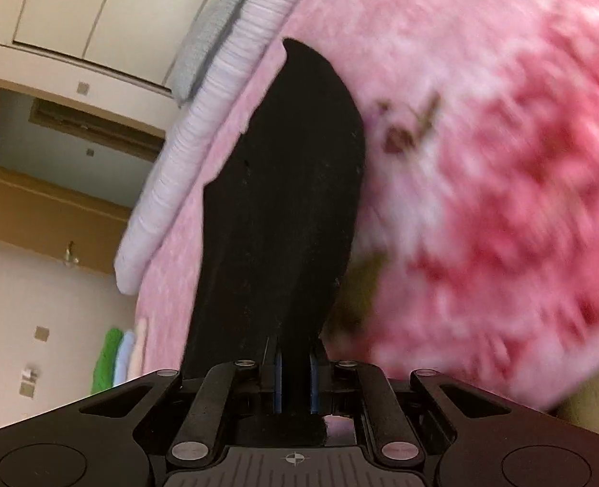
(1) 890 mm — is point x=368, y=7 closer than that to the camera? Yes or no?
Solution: yes
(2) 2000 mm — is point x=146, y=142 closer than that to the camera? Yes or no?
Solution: no
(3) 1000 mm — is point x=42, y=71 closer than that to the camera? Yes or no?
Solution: no
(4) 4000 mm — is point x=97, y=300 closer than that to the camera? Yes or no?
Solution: yes
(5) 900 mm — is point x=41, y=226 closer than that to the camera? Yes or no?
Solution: no
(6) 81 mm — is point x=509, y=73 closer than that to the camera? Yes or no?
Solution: no
